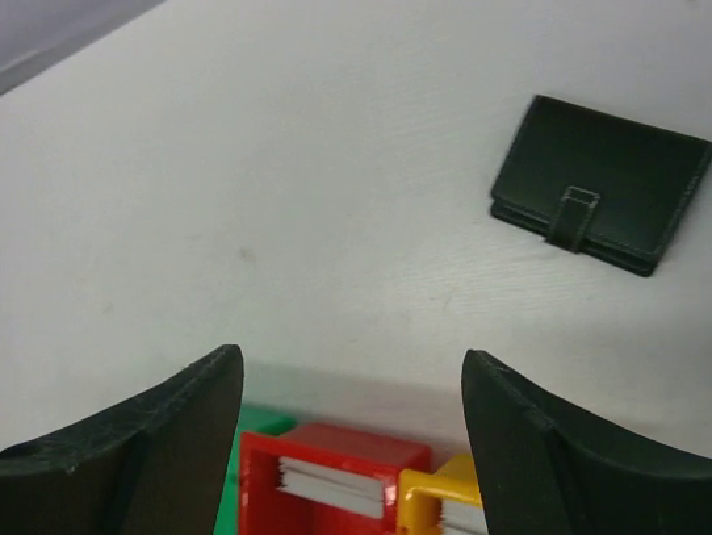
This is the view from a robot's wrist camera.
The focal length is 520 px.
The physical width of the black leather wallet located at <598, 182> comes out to 0.101 m.
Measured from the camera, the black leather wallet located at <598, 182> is 0.293 m away.
